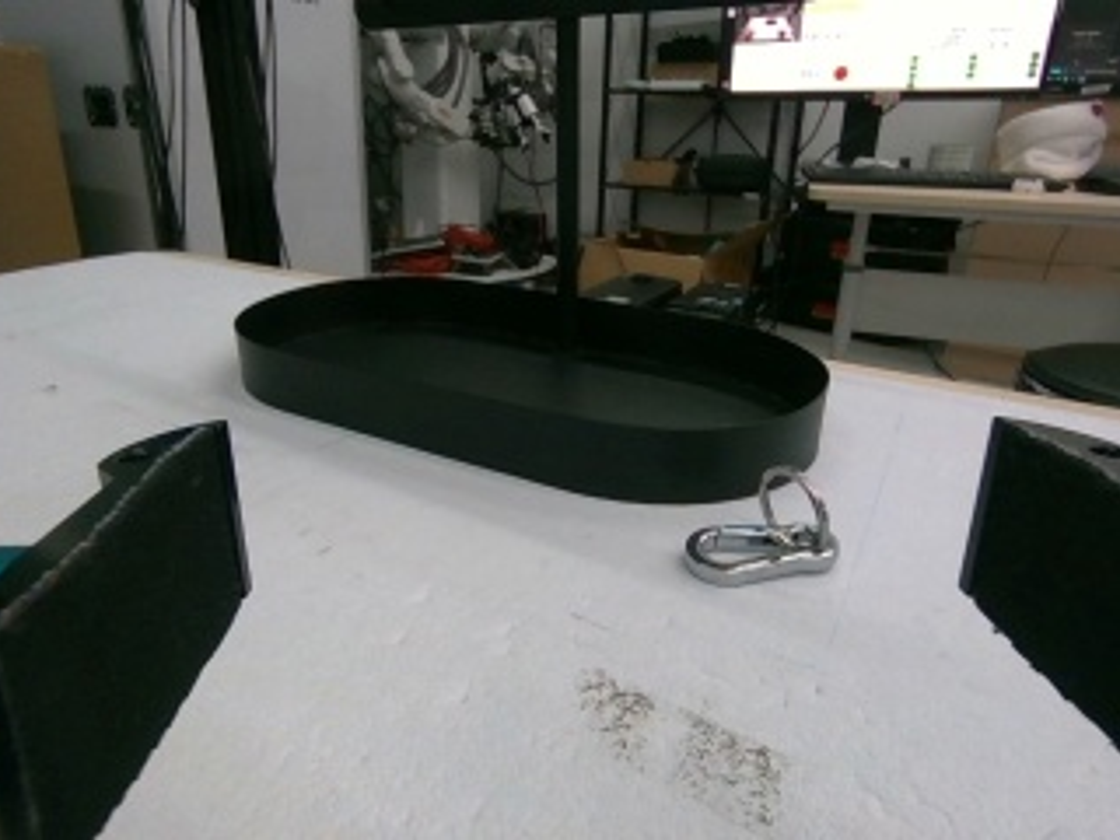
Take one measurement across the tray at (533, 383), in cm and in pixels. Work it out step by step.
Actual size ≈ 25.6 cm
Edge pixels: (239, 342), (817, 432)
Size in the image = √((817 − 239)² + (432 − 342)²) = 585 px
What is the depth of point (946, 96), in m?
1.479
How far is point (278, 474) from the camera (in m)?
0.292
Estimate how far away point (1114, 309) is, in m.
1.492
